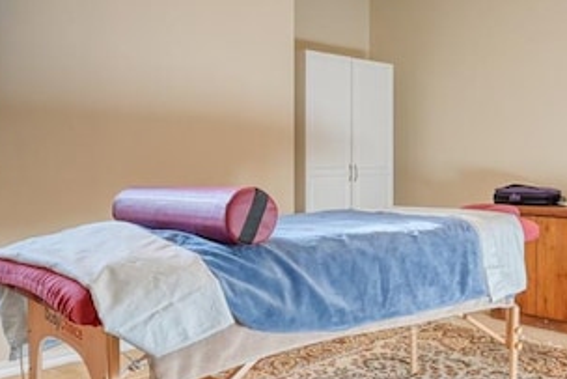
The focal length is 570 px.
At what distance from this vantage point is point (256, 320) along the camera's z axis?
1.41 metres

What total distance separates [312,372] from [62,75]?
195 centimetres

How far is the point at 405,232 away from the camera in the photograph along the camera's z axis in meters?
1.77

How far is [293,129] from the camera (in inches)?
157

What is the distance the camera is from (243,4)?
3.66 metres

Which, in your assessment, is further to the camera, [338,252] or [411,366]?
[411,366]

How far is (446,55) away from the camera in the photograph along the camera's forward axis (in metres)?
4.48

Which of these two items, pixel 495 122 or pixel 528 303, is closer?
pixel 528 303

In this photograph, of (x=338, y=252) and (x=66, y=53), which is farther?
(x=66, y=53)

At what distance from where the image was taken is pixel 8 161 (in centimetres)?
298

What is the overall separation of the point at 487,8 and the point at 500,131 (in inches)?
37.9

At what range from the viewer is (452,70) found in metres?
4.45

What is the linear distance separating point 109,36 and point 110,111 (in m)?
0.40

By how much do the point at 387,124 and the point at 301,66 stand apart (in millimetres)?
956

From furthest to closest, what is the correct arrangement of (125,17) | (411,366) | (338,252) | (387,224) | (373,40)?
(373,40), (125,17), (411,366), (387,224), (338,252)

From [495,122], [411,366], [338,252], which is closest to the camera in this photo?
[338,252]

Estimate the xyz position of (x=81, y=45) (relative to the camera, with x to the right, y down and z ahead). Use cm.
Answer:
(-103, -75, 314)

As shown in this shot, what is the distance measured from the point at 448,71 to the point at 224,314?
3.70 meters

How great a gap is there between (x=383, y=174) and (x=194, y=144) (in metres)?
1.77

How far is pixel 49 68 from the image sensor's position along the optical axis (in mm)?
3061

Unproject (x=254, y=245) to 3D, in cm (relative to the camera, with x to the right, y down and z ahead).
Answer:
(-6, 14, 147)

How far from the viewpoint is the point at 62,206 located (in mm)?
3134

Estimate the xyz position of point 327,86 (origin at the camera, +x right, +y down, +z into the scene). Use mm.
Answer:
(348, -778, 4266)
